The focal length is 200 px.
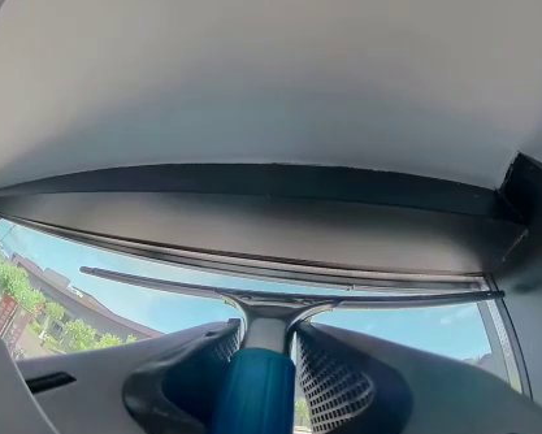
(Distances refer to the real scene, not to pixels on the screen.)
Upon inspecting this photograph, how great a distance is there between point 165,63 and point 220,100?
5.2cm

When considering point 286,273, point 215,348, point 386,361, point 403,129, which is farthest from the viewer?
point 286,273

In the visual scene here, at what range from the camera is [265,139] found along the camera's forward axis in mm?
150

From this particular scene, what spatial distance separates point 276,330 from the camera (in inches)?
3.89

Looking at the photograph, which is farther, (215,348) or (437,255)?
(437,255)

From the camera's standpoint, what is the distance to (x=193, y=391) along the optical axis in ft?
0.20

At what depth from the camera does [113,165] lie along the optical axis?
194 mm

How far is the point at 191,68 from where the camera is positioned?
11.7cm

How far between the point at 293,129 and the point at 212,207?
9.8cm

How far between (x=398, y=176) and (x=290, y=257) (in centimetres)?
11.8

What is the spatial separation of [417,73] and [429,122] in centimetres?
3.7

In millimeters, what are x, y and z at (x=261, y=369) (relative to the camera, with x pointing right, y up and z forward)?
(-4, -74, 80)

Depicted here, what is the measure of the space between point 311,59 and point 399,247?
160mm

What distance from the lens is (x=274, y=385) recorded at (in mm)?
74

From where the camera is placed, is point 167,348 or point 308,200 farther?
point 308,200

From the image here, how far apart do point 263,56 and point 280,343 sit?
17.4 cm

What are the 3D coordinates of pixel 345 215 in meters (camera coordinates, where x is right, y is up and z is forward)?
(0.062, 0.002, 0.158)

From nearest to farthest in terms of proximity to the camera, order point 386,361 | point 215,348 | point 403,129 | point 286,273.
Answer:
point 386,361
point 215,348
point 403,129
point 286,273

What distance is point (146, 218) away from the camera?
19.2 cm

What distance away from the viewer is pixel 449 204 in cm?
14.6

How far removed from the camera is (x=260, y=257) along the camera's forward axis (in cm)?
17.2

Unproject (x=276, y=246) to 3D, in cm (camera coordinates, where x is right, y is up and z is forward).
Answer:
(0.5, -2.6, 17.0)

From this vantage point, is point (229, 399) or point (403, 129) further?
point (403, 129)
